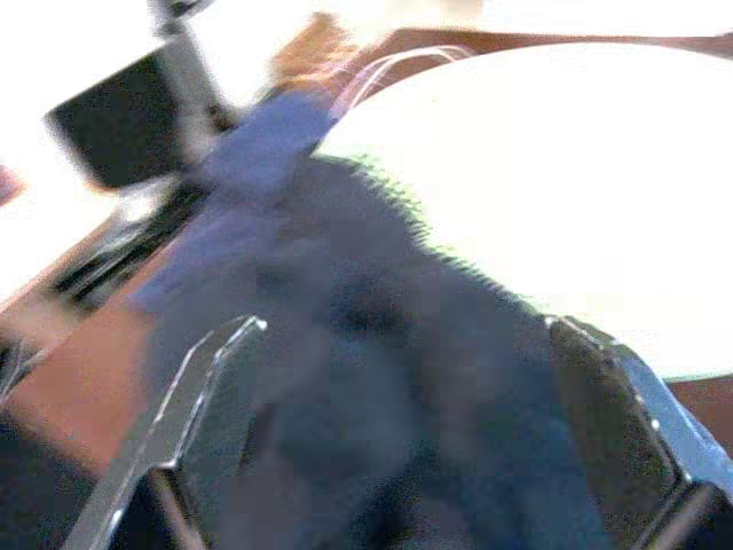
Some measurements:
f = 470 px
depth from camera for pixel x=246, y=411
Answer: 9.3 cm or so.
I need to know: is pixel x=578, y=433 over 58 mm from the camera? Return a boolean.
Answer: True
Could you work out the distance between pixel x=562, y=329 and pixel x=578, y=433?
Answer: I'd say 2.1 cm.
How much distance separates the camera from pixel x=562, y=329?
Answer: The camera is 9.8 cm from pixel x=562, y=329.
